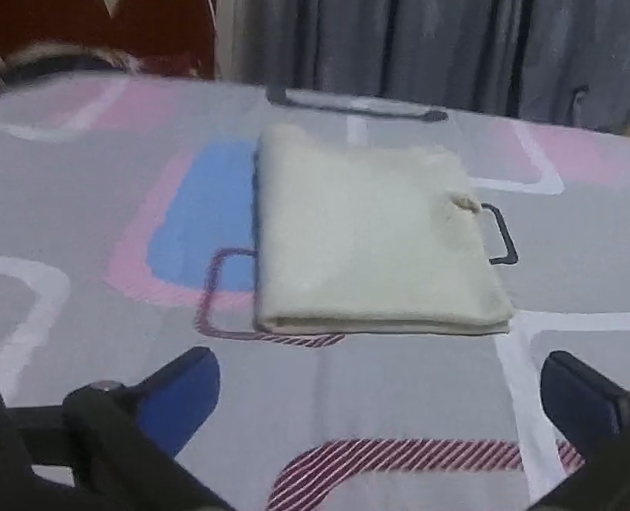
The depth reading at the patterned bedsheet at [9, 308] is 37.8 cm.
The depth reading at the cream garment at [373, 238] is 44.5 cm.
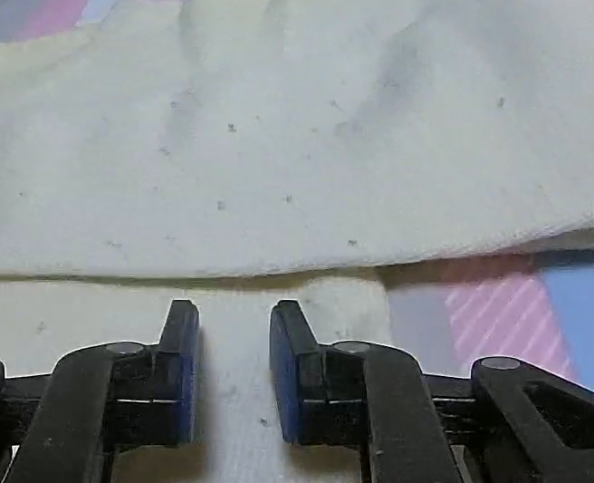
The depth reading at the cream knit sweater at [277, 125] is 19.1 cm.
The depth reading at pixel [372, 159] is 17.1 cm.
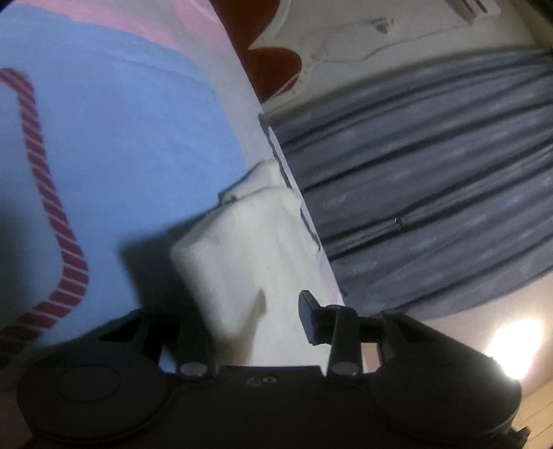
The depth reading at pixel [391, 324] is 8.5 cm.
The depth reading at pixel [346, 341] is 7.6 cm.
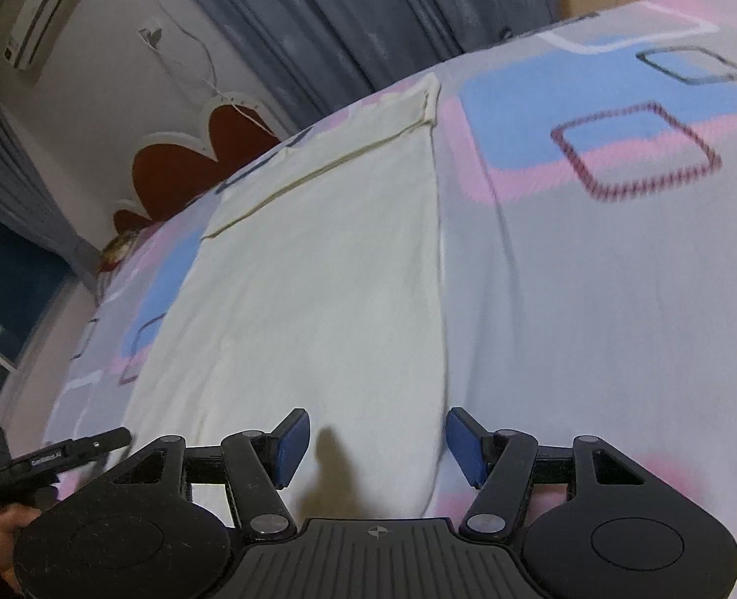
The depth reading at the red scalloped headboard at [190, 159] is 166.4 cm.
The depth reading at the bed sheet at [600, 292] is 18.8 cm.
